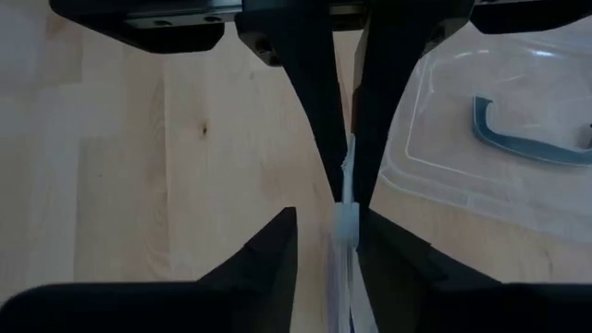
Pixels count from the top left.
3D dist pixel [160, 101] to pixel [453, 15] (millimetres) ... 274
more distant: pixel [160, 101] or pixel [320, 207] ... pixel [160, 101]
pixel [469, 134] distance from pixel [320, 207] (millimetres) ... 144
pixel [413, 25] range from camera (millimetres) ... 90
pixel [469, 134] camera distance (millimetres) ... 259
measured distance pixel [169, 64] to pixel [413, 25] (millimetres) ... 277
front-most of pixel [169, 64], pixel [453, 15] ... pixel [453, 15]
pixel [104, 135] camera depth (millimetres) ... 289
